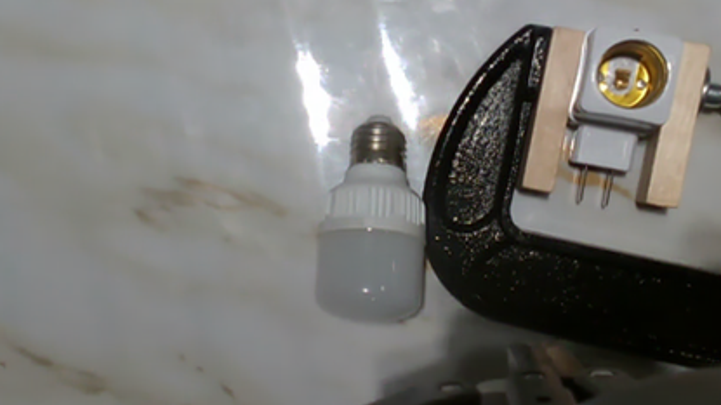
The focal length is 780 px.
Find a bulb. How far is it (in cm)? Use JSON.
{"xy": [370, 228], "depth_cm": 33.8}
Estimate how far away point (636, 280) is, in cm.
36.9
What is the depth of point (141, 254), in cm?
38.6
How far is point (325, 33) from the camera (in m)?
0.385
